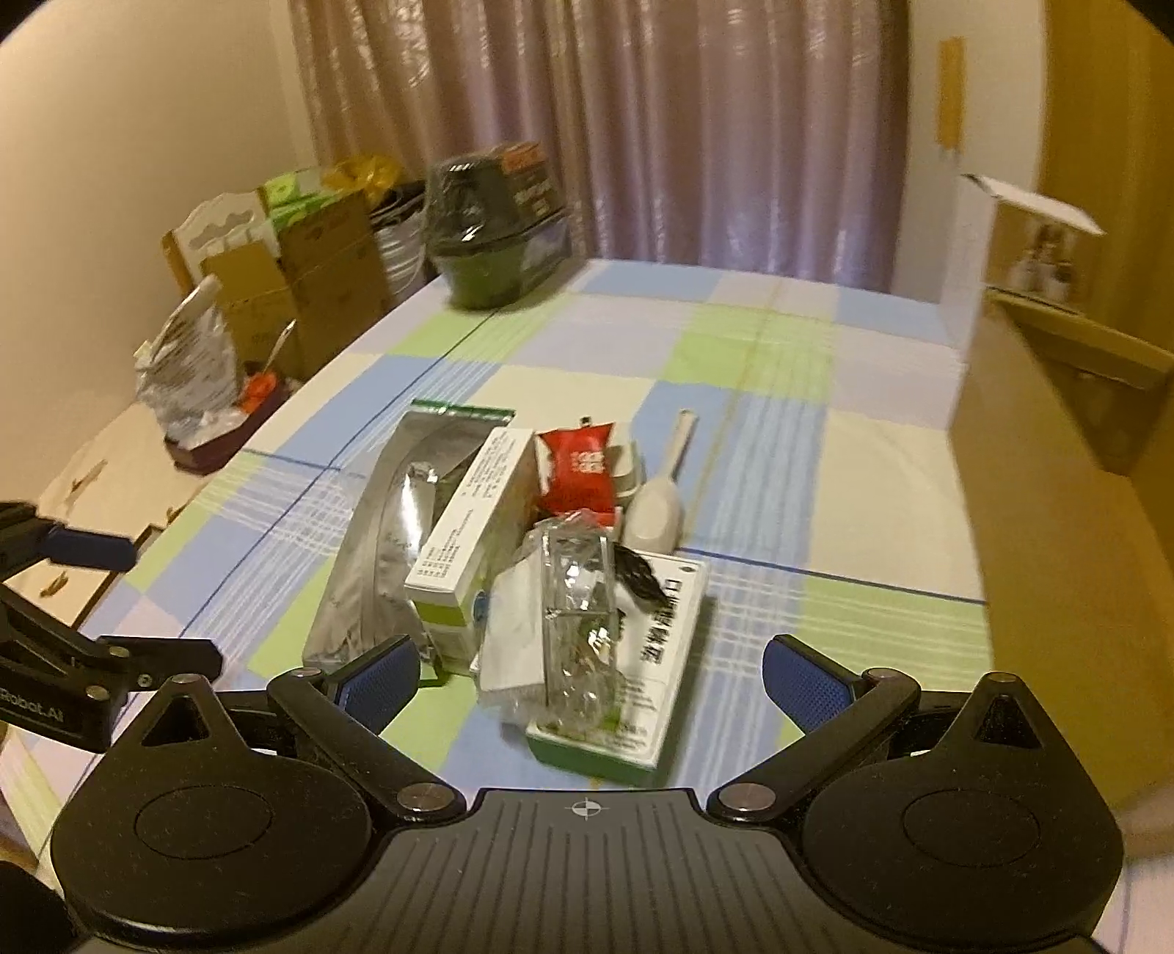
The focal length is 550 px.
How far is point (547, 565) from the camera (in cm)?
20.7
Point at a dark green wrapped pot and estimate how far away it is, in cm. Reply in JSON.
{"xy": [483, 236], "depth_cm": 51.2}
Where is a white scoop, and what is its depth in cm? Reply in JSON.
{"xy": [664, 505], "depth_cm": 32.4}
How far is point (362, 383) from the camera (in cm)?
50.1
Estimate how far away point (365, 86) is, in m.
1.279
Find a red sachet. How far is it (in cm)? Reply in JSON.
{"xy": [575, 470], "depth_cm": 31.0}
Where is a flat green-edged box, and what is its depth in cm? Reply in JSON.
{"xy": [645, 682], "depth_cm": 22.6}
